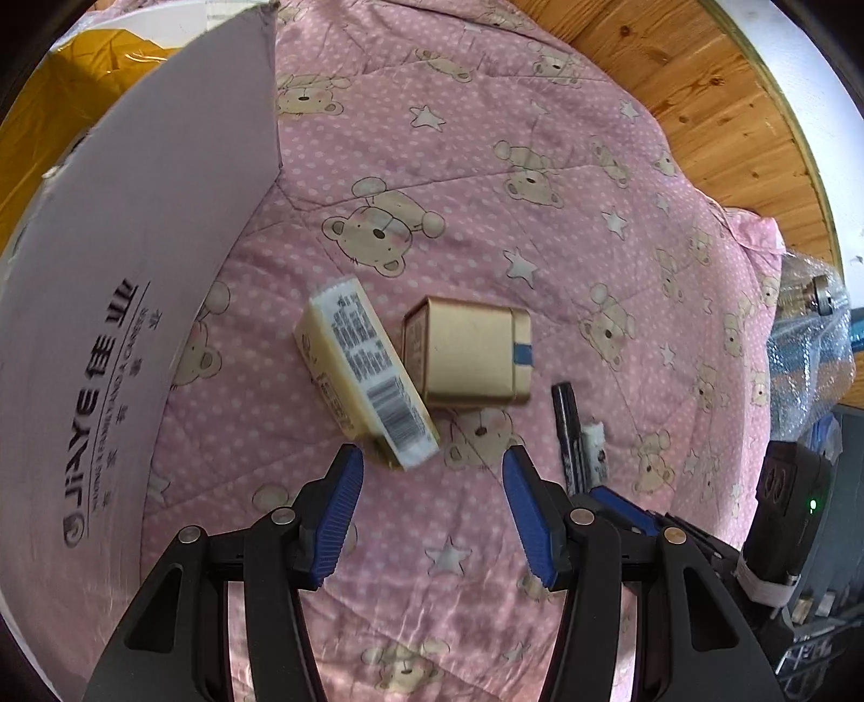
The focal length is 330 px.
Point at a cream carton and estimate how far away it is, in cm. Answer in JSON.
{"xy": [373, 373], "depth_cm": 11.9}
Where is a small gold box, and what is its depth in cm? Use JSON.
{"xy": [467, 357], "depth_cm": 13.9}
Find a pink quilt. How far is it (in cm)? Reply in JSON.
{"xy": [486, 136], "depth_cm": 20.5}
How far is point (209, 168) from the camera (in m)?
0.088
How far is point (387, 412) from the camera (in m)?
0.119
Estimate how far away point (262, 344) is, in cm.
15.3
